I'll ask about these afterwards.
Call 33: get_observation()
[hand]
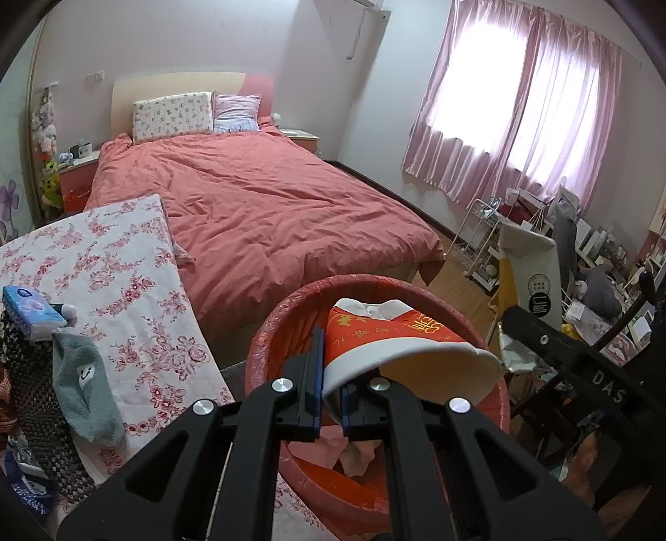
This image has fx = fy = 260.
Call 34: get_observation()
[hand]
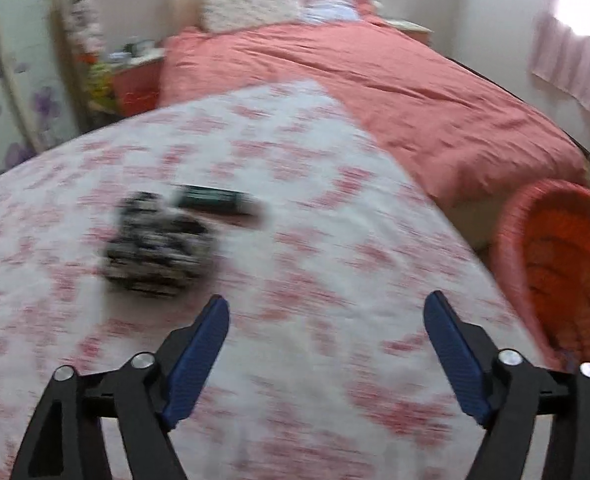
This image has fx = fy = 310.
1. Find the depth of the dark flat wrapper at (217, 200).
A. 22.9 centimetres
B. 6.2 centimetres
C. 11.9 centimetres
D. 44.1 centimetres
A
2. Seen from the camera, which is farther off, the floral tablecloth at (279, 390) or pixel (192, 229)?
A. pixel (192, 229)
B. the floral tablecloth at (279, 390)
A
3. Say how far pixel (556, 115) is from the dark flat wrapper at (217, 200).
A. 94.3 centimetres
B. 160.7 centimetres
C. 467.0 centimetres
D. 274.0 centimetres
D
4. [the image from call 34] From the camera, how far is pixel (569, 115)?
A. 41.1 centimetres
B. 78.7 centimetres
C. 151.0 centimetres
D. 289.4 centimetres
C
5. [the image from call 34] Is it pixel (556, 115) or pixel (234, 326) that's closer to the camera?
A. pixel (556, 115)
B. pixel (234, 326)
B
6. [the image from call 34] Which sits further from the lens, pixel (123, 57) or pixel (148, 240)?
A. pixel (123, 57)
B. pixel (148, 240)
A
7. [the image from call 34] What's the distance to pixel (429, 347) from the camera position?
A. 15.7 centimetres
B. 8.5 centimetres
A
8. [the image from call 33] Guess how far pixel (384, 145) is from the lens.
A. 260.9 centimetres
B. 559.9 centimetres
A
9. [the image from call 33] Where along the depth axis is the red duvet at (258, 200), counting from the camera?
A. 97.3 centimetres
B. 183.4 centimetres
A
